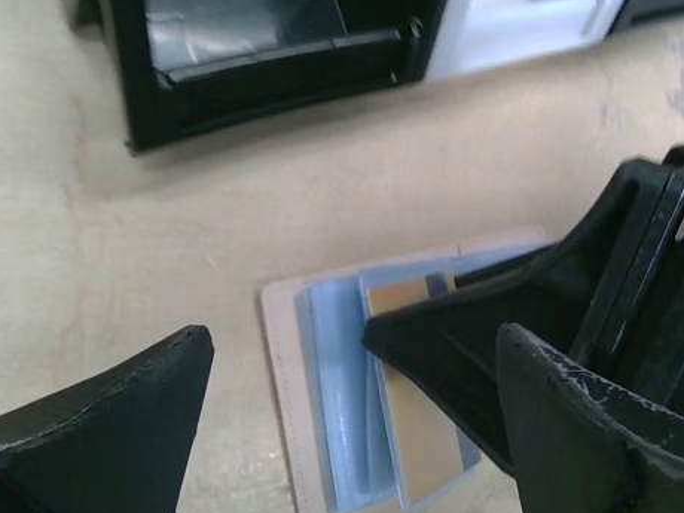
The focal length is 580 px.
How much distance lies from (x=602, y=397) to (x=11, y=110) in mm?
199

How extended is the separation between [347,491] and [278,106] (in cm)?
15.8

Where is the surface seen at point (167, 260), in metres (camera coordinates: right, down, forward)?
(-0.064, 0.002, 0.218)

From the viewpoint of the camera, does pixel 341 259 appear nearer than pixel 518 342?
No

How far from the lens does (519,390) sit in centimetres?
12.2

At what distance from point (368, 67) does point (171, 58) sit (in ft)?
0.243

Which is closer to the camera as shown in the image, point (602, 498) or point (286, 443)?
point (602, 498)

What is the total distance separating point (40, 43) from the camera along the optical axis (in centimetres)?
20.2

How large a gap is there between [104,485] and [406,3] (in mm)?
192

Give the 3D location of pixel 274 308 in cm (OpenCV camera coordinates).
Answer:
(-2.7, 2.1, 23.6)

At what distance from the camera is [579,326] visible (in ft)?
0.536

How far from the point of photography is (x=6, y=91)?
197mm

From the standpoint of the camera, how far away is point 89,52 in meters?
0.209

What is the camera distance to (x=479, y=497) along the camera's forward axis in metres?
0.278

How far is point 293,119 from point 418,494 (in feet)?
0.540

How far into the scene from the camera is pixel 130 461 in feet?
0.335

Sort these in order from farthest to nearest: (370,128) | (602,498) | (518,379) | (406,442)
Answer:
(370,128) > (406,442) > (518,379) > (602,498)

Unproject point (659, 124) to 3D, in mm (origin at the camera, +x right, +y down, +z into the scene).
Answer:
(205, -86, 356)

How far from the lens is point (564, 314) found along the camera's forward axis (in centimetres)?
16.7

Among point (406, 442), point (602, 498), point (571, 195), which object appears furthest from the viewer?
point (571, 195)

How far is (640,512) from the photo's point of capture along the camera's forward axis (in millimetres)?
67

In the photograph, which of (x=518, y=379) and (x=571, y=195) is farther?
(x=571, y=195)

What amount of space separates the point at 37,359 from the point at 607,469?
18.3 cm
